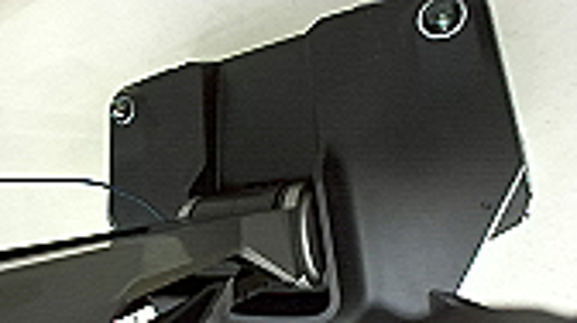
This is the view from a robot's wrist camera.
i need the depth for pixel <166, 176>
(in cm)
53.0 centimetres
Next: pixel <180, 262> or pixel <145, 211>, which is closer to the camera?
Pixel <180, 262>
What depth does the camera see pixel <190, 211> at? (in cm)
40.5 centimetres
Next, the distance between pixel <166, 176> and pixel <180, 262>. (in cm)
34.9 centimetres
Give the depth of pixel <424, 22> relative to the camera. (in cm)
38.4 centimetres
